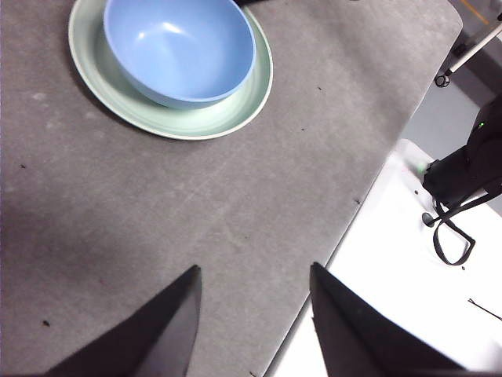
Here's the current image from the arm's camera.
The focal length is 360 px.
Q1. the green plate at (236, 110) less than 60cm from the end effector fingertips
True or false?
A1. True.

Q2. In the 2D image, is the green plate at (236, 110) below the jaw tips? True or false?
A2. False.

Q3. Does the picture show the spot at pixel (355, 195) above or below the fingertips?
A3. Above.

